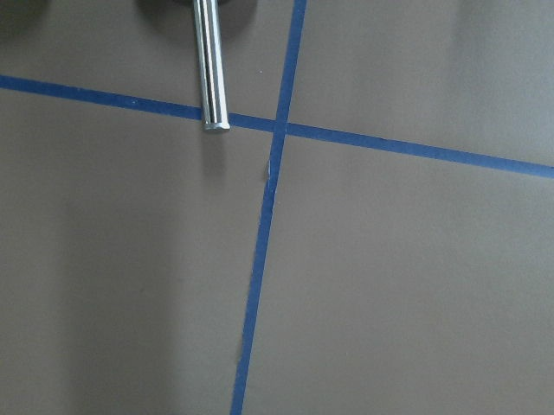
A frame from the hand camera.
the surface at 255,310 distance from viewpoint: 341mm
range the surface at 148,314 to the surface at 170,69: 200mm
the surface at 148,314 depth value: 333mm
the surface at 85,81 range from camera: 312mm
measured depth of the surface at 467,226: 352mm
